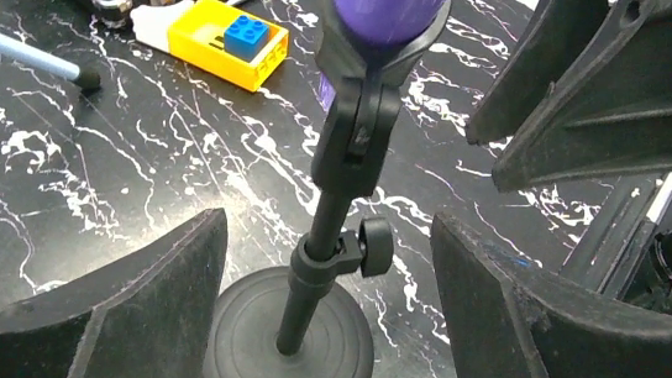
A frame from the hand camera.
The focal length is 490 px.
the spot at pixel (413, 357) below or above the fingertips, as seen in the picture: below
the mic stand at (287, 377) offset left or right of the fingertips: 29 mm to the left
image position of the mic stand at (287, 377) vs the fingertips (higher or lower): lower
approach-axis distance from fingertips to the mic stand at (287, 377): 13 mm
